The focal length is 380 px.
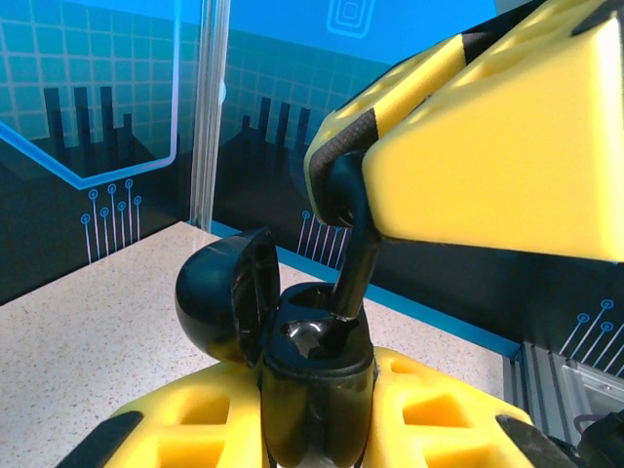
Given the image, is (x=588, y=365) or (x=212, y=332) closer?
(x=212, y=332)

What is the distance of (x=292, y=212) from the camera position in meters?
0.816

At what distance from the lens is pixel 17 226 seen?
53.3 centimetres

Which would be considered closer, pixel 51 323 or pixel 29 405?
pixel 29 405

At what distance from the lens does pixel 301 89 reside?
0.713 metres

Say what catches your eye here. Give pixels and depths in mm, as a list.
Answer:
- black charging case (314, 389): 60 mm
- lid (227, 292): 67 mm
- black earbud (353, 263): 72 mm

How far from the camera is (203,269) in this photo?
7.2 cm

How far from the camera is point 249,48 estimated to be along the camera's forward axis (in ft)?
2.378

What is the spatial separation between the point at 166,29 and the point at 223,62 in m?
0.127

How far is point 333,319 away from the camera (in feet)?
0.253

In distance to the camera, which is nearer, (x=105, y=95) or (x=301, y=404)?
(x=301, y=404)

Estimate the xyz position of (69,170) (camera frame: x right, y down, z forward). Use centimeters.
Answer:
(-37.1, -9.7, 57.6)

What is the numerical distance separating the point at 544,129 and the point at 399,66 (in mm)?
65

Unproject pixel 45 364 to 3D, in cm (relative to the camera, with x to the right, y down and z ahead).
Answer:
(-33.5, 16.4, 47.1)

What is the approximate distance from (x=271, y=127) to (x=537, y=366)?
0.656m

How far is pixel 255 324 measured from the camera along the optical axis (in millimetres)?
76

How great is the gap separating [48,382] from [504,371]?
65.8 centimetres

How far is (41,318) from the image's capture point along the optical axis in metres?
0.534
